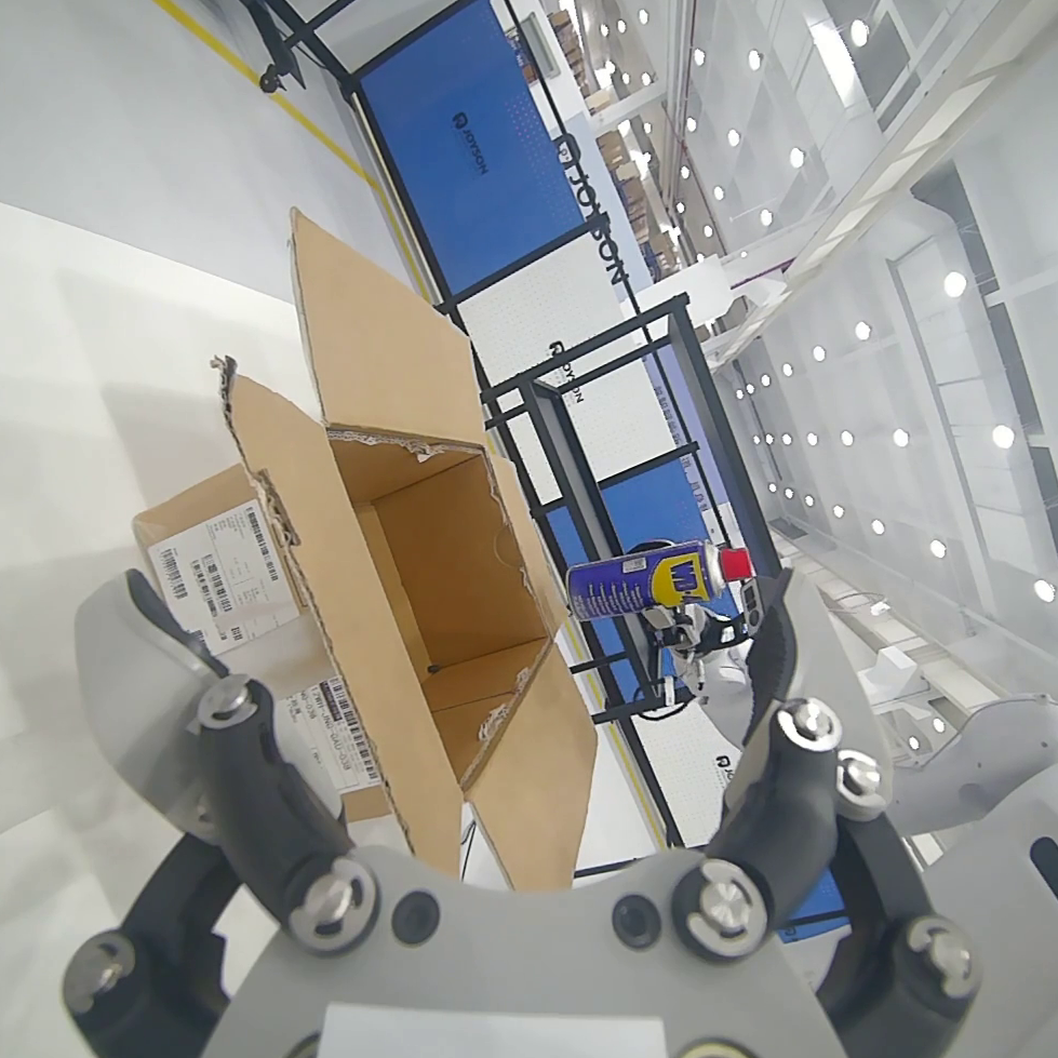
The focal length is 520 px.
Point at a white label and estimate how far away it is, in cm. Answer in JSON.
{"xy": [225, 586], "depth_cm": 31.8}
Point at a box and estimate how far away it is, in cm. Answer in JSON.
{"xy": [416, 566], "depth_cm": 62.0}
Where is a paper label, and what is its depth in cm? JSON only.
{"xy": [321, 712], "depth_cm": 27.4}
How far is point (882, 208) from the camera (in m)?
4.145
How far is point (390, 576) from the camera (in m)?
0.602
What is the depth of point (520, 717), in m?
0.413
